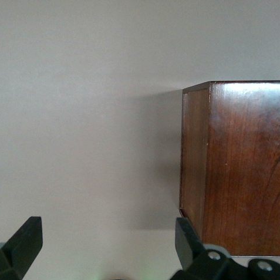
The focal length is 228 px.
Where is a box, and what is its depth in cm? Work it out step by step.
Position in the image: (250, 171)
Endpoints: (244, 82), (244, 254)
Size in pixels = 254 - 82 = 172 px
Physical size ≈ 33.9 cm
Depth = focal length * physical size / size in pixels = 228 * 33.9 / 172 = 44.9 cm
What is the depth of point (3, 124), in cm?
63.8
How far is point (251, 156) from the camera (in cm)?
42.0
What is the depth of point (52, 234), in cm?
68.9
